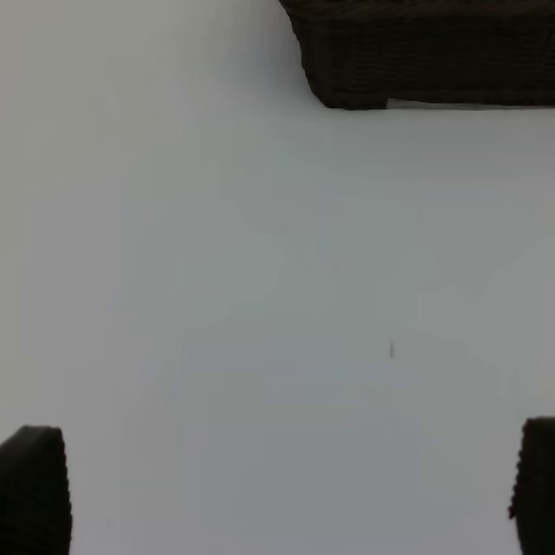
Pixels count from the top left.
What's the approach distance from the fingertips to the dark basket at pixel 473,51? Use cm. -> 40.8 cm.
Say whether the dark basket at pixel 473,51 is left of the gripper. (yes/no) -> No.
